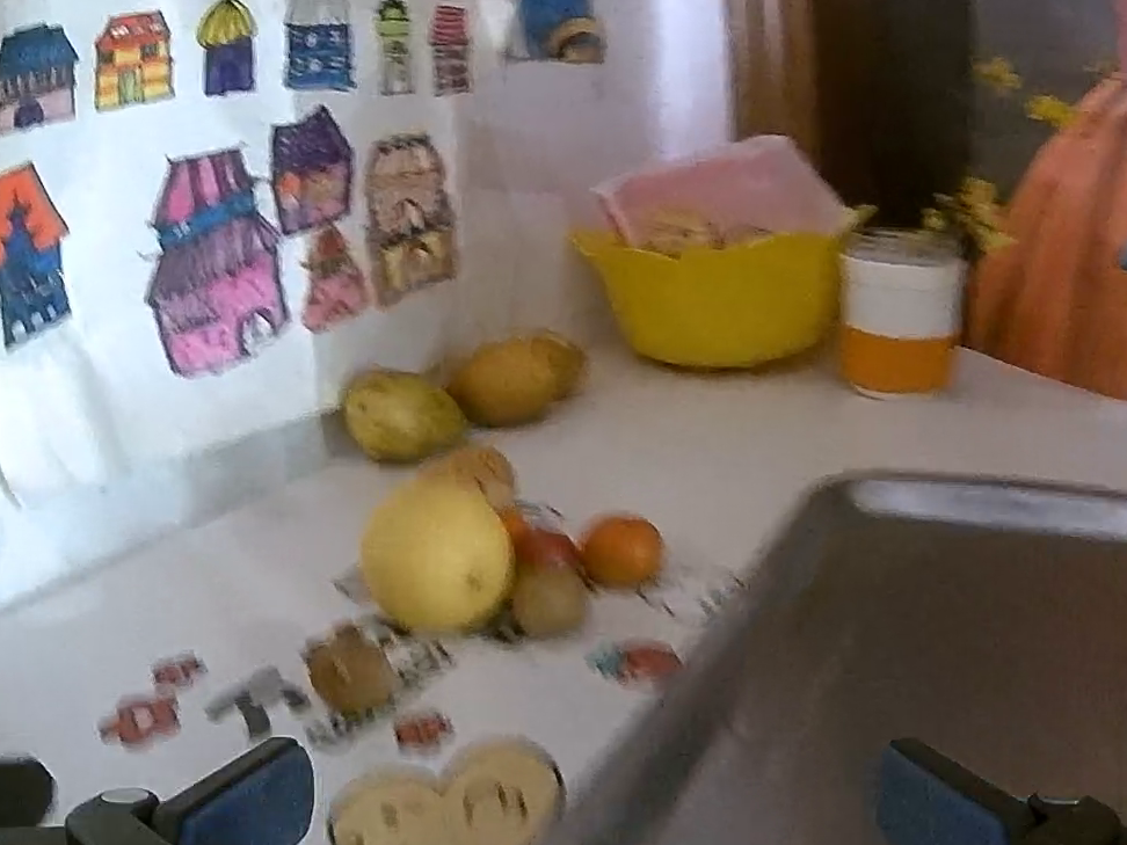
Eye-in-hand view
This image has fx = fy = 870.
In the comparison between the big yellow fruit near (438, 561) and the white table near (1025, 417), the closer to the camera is the big yellow fruit.
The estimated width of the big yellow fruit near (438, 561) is 5.8 centimeters.
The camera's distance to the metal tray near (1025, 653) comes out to 28.3 centimeters.
